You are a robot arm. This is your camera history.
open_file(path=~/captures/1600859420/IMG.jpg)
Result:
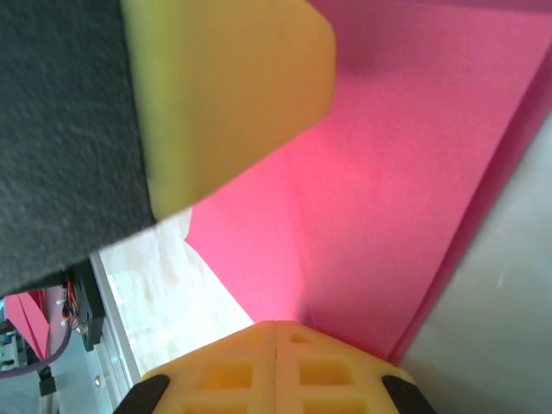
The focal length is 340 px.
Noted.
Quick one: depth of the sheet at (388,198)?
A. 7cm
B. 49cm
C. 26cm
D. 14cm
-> A.
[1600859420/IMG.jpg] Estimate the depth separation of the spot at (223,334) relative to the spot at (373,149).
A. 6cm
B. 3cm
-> A.
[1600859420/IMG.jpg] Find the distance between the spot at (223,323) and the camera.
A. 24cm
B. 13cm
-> B.
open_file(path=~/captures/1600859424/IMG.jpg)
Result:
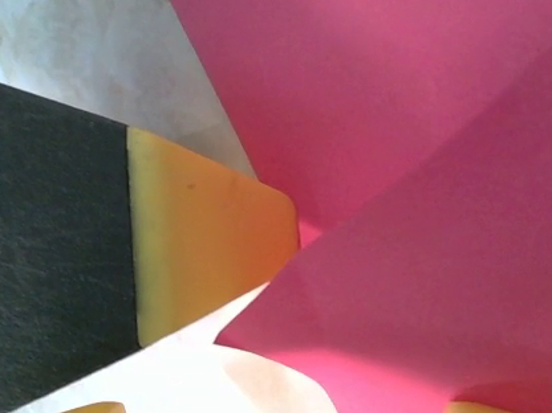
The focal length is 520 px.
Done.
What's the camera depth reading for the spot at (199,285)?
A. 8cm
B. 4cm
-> A.
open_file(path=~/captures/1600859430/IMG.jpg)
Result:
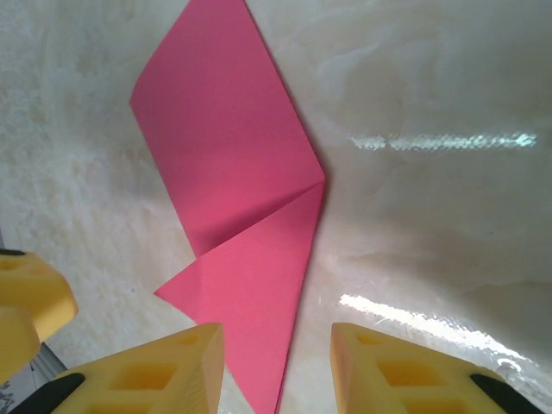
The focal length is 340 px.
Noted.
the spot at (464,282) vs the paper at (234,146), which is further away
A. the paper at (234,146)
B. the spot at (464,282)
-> A.
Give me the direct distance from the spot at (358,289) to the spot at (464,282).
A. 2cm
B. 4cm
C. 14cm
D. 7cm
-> B.
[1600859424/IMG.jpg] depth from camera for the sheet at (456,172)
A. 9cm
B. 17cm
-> A.
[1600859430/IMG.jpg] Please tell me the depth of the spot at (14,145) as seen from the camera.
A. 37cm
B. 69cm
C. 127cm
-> A.
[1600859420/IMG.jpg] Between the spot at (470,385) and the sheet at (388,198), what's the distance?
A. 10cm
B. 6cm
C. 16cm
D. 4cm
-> D.
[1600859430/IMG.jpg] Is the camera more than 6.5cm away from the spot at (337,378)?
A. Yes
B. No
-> A.
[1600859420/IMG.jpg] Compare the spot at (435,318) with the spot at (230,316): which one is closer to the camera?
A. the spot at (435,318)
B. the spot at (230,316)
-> A.
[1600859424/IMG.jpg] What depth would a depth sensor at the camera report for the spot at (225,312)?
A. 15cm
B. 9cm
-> A.
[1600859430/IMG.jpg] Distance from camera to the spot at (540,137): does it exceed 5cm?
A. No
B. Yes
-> B.
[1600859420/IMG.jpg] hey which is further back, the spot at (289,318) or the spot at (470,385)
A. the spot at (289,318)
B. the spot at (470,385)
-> A.
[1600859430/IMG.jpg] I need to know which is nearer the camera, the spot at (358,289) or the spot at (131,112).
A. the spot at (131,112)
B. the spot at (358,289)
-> B.
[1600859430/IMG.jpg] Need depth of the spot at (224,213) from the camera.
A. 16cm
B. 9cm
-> A.
